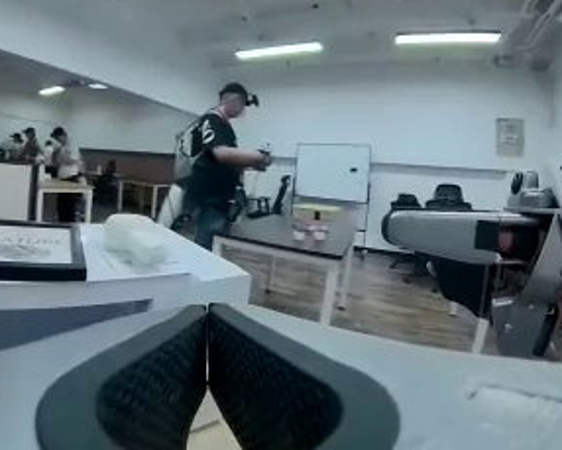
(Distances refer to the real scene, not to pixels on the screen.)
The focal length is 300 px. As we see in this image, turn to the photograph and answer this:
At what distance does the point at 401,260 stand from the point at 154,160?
4741 millimetres

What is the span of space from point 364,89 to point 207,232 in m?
3.930

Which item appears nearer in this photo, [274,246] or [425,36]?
[274,246]

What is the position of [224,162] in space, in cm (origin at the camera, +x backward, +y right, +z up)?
(-185.7, -35.4, 40.0)

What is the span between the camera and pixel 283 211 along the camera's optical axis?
526.3 cm

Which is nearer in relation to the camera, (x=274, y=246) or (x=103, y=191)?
(x=274, y=246)

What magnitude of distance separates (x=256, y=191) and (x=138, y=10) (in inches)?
144.06

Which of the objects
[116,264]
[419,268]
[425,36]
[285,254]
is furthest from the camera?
[419,268]

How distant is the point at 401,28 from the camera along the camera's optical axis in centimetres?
342.0

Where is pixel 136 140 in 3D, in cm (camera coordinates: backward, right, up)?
(-525.7, -286.2, 163.2)

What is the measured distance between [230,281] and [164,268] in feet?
0.289

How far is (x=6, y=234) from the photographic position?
0.971 feet

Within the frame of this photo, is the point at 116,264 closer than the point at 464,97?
Yes

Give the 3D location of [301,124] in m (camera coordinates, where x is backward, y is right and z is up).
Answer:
(-4.932, 0.395, 1.688)

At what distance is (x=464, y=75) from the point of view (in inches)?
161.86

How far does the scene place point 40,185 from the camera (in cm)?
261.6

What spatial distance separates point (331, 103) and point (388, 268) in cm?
271.6

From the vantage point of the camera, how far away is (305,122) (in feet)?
16.118

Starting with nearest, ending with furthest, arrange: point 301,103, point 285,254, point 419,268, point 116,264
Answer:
point 116,264 → point 285,254 → point 419,268 → point 301,103

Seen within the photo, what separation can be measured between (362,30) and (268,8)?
4.470 feet

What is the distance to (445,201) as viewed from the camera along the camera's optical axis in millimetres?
3339

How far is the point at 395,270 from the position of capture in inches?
161.92

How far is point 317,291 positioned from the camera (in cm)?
319.2
